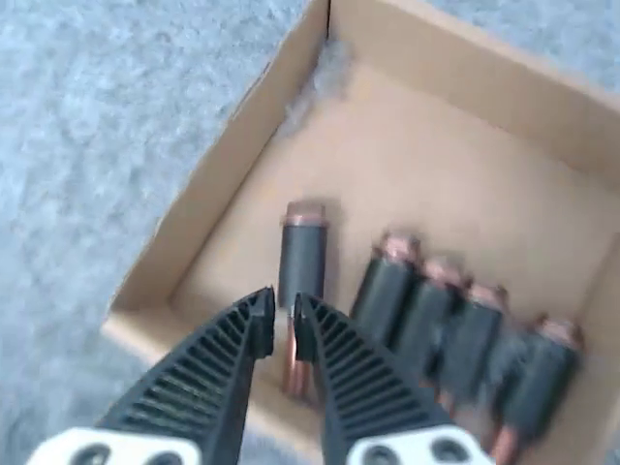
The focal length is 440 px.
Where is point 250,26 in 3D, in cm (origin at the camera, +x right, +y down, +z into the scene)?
(-3.5, -10.4, 22.0)

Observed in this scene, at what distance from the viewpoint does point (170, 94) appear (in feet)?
0.699

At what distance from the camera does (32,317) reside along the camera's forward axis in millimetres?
191

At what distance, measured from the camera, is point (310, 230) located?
181 millimetres

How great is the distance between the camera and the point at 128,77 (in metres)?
0.216

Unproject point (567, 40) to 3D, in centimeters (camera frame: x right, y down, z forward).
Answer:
(11.9, -9.3, 21.0)

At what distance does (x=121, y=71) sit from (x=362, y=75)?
119mm

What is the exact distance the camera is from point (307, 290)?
0.589ft

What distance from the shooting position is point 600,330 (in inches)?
6.53

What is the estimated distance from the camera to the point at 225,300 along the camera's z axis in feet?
0.616

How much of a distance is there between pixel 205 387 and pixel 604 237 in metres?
0.176

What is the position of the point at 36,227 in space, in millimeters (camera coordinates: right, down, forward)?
(-130, -3, 200)

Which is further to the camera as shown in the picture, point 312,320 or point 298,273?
point 298,273

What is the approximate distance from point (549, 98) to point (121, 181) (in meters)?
0.185

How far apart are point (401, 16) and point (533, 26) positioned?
0.086 meters

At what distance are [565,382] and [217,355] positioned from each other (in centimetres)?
12.9

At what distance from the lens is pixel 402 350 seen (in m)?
0.167

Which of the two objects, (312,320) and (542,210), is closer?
(312,320)

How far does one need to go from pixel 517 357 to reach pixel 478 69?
11.2 cm

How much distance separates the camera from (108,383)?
0.182 metres

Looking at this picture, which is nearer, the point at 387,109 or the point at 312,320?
the point at 312,320
